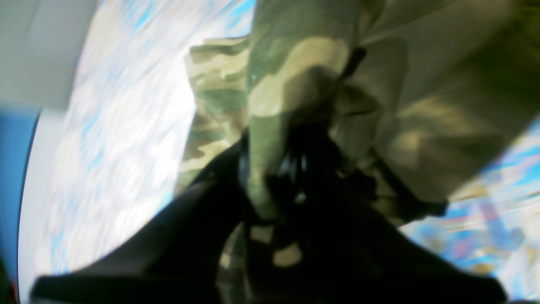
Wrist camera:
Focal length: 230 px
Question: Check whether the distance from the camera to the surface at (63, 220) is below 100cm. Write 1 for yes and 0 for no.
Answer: 1

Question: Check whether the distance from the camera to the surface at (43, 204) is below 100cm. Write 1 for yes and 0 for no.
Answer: 1

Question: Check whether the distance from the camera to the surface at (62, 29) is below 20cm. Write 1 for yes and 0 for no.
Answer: 0

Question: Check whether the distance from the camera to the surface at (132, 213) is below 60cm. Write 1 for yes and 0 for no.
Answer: 1

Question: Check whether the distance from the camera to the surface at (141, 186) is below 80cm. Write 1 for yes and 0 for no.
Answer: 1

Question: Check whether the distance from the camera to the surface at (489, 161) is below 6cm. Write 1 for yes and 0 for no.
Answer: 0

